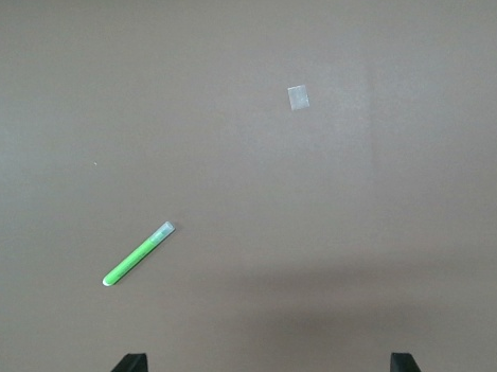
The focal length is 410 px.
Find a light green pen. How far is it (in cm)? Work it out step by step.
Location: (142, 250)
Opposite edges: (104, 284), (172, 224)
Size in the image = sqrt((172 - 104)^2 + (284 - 224)^2) = 91 px
Actual size ≈ 13.4 cm
Distance = focal length * actual size / size in the image = 410 * 13.4 / 91 = 60.4 cm
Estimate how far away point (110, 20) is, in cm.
56.1
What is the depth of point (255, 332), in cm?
58.0
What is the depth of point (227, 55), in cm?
54.9
